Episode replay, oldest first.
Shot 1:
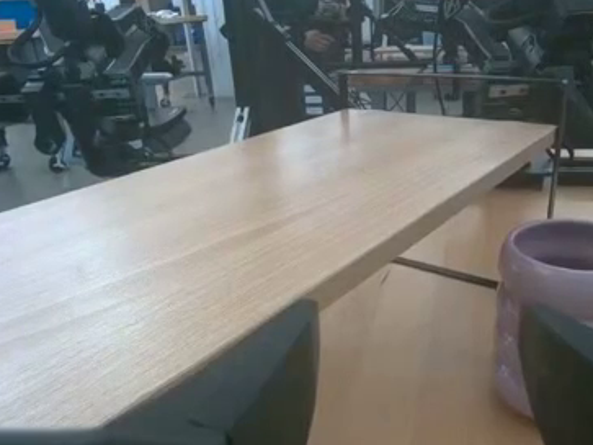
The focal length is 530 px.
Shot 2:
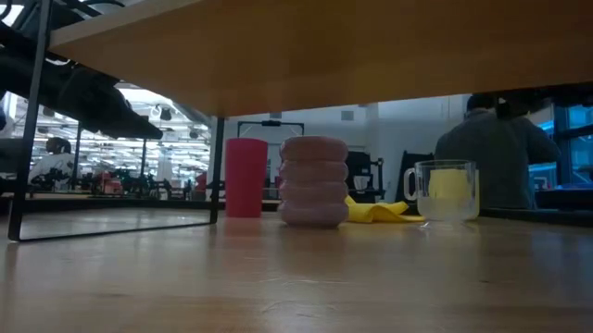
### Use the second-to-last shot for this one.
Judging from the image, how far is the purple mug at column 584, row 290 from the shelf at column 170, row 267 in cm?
20.2 centimetres.

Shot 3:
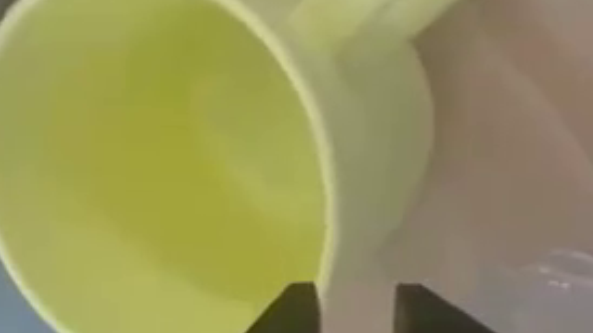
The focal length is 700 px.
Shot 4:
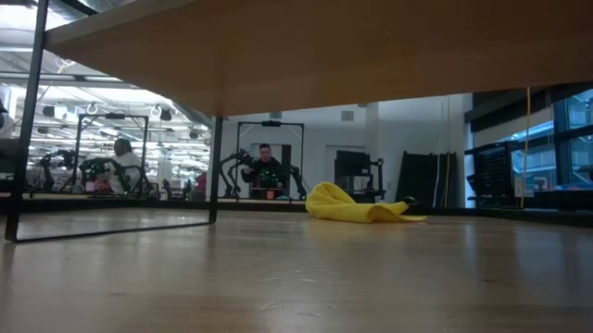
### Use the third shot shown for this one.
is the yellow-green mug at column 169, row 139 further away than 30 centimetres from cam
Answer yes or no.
No.

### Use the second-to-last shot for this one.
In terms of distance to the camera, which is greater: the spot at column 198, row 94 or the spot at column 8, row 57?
The spot at column 198, row 94.

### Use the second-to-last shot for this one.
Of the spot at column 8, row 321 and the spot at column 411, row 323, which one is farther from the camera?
The spot at column 8, row 321.

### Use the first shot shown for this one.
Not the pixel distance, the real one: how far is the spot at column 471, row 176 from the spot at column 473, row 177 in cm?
0.4 centimetres.

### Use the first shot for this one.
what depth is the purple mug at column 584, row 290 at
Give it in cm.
25.8 centimetres.

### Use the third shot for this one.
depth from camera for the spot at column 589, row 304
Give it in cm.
19.7 centimetres.

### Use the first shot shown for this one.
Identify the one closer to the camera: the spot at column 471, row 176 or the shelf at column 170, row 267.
The shelf at column 170, row 267.

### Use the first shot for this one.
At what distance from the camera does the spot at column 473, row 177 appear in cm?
29.5 centimetres.

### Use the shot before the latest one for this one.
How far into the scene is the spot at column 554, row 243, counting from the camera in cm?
19.8 centimetres.

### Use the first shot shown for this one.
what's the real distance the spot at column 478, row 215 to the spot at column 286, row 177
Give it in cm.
37.7 centimetres.

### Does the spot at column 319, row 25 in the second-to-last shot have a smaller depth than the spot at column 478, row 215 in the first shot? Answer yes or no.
Yes.

